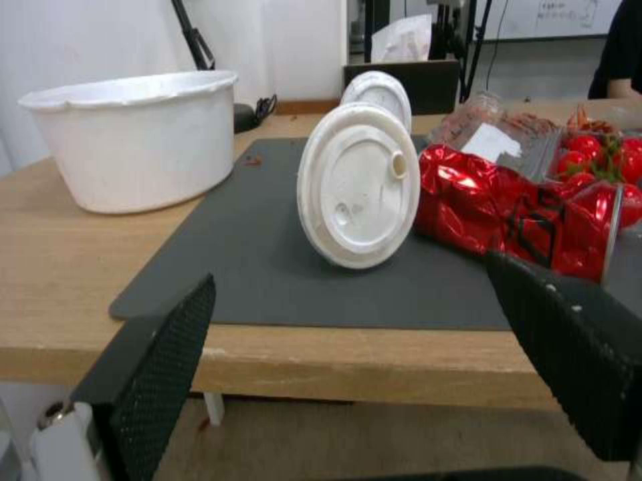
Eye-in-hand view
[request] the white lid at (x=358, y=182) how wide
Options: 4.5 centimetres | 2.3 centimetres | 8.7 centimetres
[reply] 8.7 centimetres
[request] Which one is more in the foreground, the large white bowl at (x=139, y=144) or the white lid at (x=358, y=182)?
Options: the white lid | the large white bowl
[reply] the white lid
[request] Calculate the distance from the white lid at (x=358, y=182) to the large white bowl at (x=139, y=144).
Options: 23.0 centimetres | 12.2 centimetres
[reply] 23.0 centimetres
